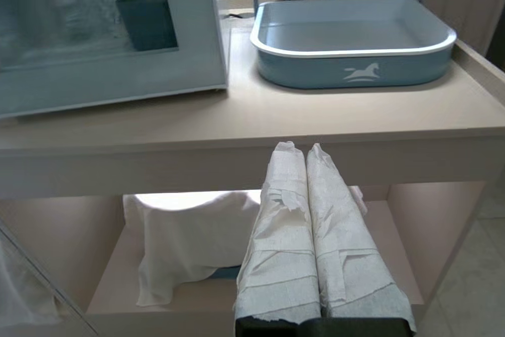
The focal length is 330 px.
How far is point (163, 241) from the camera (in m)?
0.738
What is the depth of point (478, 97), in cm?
48.4
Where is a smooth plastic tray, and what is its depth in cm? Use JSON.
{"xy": [331, 43], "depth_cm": 67.6}
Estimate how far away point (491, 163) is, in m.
0.484
